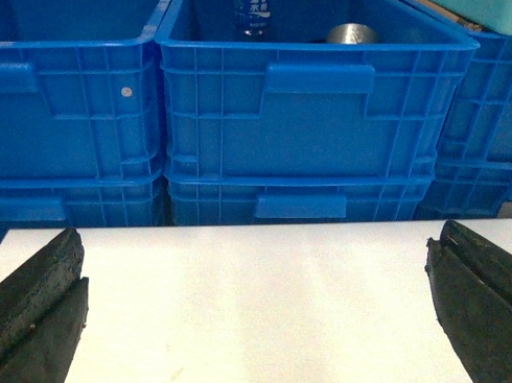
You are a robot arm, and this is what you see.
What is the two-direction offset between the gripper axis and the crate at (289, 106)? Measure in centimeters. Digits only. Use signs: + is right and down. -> 6.1, 11.3
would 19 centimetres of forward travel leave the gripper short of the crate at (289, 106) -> Yes.
